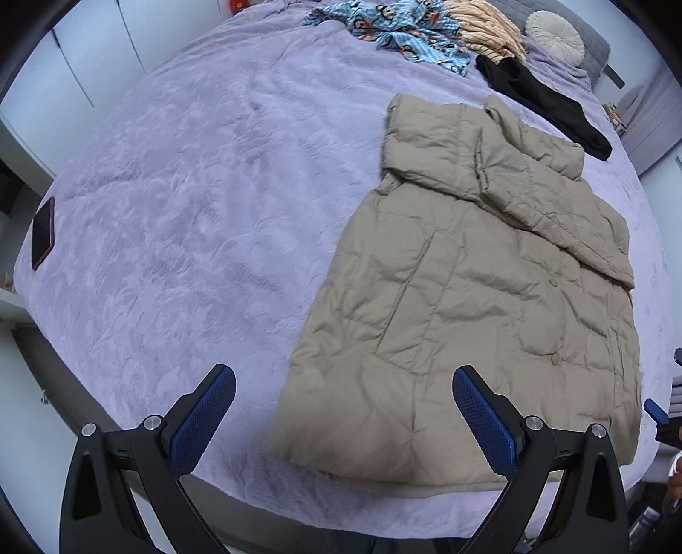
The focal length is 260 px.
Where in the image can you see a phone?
(43, 238)

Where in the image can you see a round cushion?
(554, 32)

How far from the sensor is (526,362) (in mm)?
218

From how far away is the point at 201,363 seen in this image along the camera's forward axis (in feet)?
0.694

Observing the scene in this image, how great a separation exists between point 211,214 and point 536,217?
42.0 centimetres

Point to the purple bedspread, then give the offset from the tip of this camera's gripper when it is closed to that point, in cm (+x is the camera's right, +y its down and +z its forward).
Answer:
(191,204), offset (-18.8, -14.1, 14.6)

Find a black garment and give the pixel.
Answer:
(541, 101)

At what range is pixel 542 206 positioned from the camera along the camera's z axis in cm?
27.7

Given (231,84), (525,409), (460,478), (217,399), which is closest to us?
(217,399)

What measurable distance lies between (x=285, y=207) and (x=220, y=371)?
0.226 metres

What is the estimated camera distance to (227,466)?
0.178 meters

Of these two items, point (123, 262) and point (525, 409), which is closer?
point (525, 409)

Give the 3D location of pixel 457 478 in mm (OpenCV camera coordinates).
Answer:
(95, 156, 161)

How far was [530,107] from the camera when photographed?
1.362 feet

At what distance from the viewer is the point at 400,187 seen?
0.936ft

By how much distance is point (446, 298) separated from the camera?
0.786 ft

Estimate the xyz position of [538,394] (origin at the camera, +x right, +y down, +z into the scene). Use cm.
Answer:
(20.2, 10.8, 20.0)

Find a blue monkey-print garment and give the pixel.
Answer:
(405, 30)

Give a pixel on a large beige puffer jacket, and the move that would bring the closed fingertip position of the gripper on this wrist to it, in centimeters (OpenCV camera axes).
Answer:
[477,289], offset (13.9, -3.5, 11.4)

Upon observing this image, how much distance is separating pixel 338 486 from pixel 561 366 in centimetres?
27.8

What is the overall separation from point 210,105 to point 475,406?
524 millimetres

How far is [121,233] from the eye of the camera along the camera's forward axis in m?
0.248

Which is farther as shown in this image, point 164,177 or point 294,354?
point 164,177
